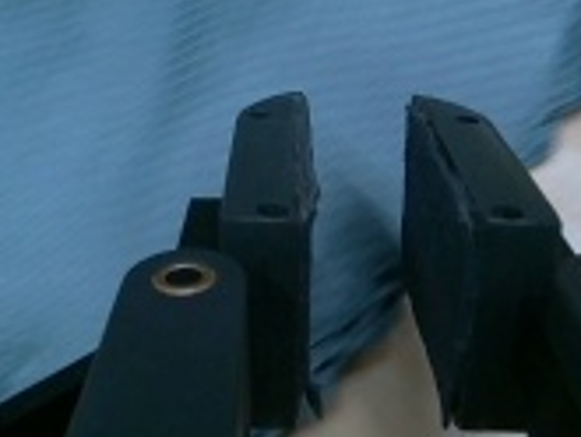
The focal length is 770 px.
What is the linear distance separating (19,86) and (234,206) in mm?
77

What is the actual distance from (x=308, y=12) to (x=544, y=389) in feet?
0.286

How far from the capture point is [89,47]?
0.138 metres

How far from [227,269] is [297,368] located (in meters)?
0.013

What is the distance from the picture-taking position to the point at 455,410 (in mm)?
82

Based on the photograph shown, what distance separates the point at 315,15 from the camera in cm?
13.9

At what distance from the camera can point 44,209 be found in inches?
4.95

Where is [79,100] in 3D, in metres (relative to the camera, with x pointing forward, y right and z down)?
(0.133, -0.037, -0.021)

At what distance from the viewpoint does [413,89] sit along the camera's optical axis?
132mm

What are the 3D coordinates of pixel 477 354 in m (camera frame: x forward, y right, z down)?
(0.077, 0.018, 0.013)

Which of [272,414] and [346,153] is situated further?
[346,153]

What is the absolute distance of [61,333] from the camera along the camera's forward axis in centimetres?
11.7

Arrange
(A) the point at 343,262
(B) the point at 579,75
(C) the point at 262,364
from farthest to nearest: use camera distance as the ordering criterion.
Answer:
(B) the point at 579,75 → (A) the point at 343,262 → (C) the point at 262,364

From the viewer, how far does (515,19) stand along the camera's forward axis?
5.37 inches

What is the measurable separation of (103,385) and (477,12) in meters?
0.105

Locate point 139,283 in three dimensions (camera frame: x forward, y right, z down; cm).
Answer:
(7.1, -1.4, 0.6)

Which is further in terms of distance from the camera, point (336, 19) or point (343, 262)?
point (336, 19)

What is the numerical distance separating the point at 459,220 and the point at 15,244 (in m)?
0.077

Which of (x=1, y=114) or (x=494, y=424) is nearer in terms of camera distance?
(x=494, y=424)

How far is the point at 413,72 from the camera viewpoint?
0.133 m

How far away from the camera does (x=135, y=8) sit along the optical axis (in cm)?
14.1

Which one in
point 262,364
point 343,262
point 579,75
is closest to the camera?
point 262,364
